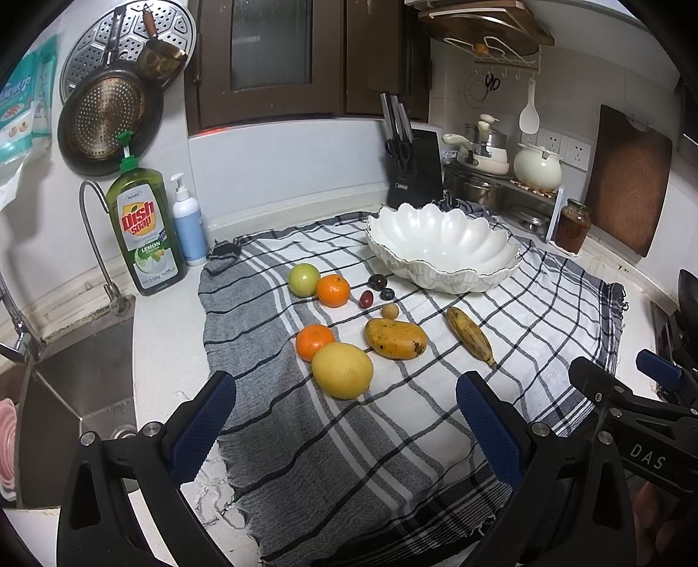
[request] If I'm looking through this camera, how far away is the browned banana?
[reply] I'd estimate 30.6 cm.
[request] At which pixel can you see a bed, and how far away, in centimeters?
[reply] This image doesn't seem to have a bed in it.
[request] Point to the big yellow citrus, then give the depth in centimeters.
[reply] column 343, row 370, 24.1 cm
